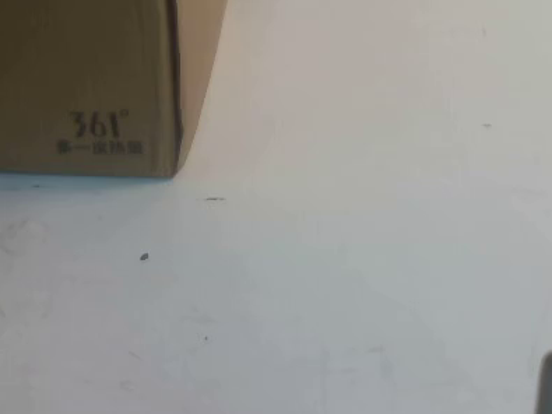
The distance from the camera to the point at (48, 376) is 29.0 centimetres.
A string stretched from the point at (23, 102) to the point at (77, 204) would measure 4.8 centimetres.
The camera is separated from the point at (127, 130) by 36.3 centimetres.
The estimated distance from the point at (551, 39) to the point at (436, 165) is 15.9 centimetres.
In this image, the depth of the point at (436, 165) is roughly 40.0 centimetres.
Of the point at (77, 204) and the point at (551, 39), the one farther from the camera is the point at (551, 39).
